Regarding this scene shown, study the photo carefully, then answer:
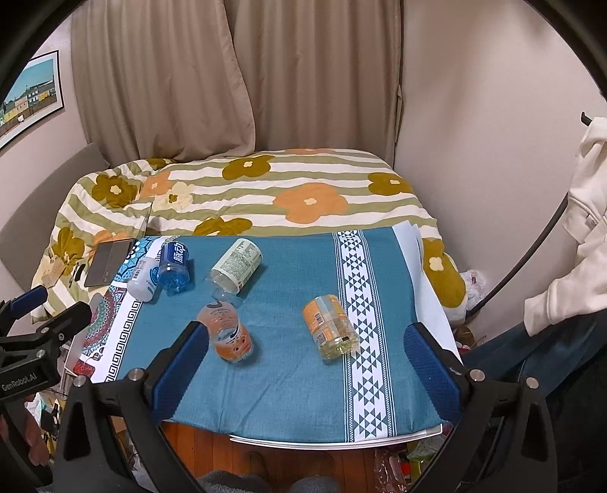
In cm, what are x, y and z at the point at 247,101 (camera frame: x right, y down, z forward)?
(-31.2, -87.0, 105.2)

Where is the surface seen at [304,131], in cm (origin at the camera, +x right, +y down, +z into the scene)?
(0.3, -82.6, 135.7)

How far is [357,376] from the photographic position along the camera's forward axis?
0.30 meters

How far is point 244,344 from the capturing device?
0.31 meters

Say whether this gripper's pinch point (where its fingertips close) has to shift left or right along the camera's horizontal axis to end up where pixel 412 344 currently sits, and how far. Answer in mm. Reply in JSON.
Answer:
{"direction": "right", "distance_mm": 52}

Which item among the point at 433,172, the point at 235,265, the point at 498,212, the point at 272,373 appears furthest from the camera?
the point at 433,172

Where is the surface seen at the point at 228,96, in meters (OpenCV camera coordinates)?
(-0.434, -0.931, 1.048)

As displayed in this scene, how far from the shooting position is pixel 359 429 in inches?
9.80

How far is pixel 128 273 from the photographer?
44.7 cm

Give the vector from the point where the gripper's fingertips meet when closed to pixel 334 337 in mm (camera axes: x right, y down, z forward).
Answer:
(38, 67, 164)

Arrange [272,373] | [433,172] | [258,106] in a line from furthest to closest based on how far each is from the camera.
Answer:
1. [258,106]
2. [433,172]
3. [272,373]

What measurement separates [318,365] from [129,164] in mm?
1694

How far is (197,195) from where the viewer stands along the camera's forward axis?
1025 millimetres

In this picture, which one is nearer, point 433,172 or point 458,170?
point 458,170

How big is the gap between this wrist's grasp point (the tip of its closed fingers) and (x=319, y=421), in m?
0.23

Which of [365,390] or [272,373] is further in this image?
[272,373]

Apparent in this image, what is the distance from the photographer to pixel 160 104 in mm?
1059

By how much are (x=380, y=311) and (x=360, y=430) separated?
20.2cm

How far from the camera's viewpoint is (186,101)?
1.06 metres

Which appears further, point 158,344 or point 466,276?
point 466,276

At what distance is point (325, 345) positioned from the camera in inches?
11.60

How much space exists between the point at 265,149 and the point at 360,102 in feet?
2.32

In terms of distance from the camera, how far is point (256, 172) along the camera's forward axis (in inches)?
43.08

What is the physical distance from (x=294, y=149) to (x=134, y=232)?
1.02 m

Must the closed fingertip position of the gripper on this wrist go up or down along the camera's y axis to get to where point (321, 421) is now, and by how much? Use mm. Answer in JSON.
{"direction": "down", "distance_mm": 184}

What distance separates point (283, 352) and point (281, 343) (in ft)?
0.06

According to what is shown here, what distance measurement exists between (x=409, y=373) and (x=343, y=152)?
1.29 m
